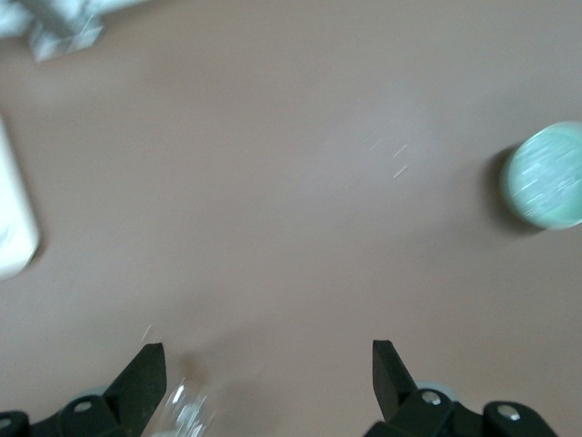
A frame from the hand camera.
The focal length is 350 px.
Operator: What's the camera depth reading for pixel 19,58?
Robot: I'd estimate 475 millimetres.
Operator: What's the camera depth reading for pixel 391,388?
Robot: I'd estimate 119 millimetres.
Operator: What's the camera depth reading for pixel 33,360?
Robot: I'd estimate 470 millimetres.
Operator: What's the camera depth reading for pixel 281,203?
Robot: I'd estimate 495 millimetres.
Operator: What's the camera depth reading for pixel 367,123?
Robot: I'd estimate 505 millimetres.
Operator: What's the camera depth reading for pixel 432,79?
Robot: I'd estimate 512 millimetres.
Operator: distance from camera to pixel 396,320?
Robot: Looks like 502 millimetres.
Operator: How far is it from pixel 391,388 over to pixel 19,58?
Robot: 607 millimetres or so.
